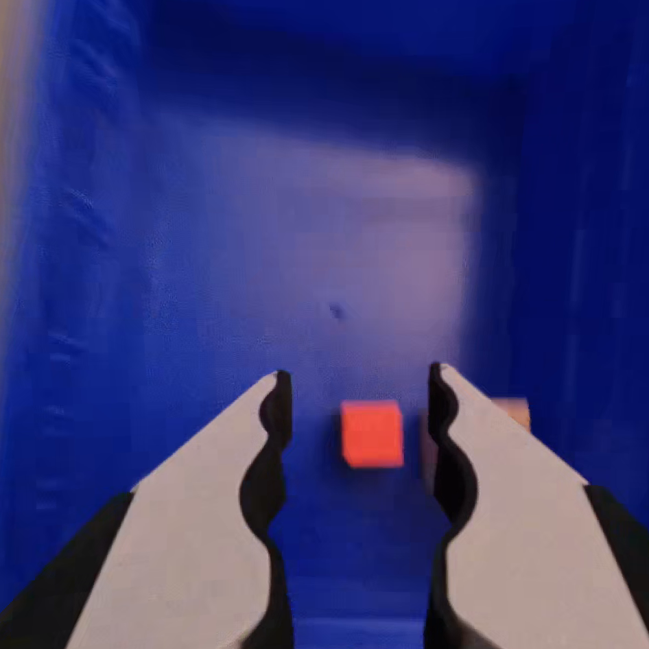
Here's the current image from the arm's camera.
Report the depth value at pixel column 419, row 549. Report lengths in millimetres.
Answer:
255 millimeters
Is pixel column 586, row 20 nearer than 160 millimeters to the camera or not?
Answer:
nope
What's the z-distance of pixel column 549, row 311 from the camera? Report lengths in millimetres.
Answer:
259 millimeters
